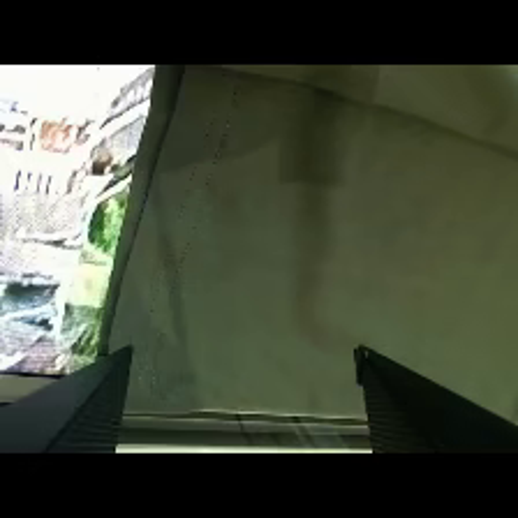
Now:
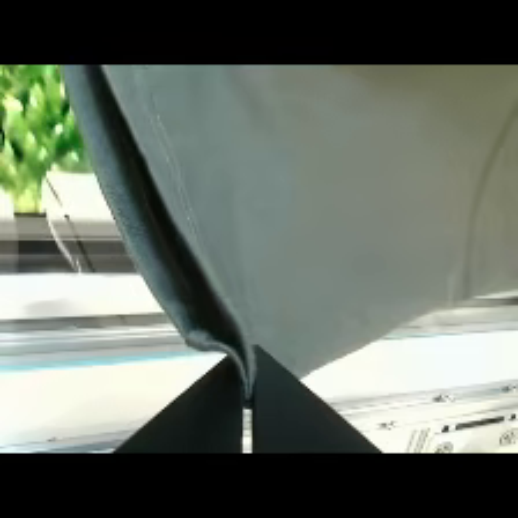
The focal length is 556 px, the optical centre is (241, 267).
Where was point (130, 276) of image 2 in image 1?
[159, 446]
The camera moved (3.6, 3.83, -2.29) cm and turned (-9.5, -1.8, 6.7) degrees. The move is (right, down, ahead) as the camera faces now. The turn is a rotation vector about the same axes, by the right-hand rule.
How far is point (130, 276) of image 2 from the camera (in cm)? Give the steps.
Same point in image 1: (159, 446)
Lens distortion: small
With the camera's turn undone = (159, 446) rotated by (9.5, 1.8, -6.7) degrees = (195, 355)
Parallax in y = 355 - 276 = 79 px
Pixels from centre = 355 - 267 = 88 px
Depth = (focal length * move down - pixels from centre * move ahead) / parallax = (556 * 3.83 - 88 * (-2.29)) / 79 = (2129.48 - (-201.52)) / 79 = 2331 / 79 = 29.5 cm
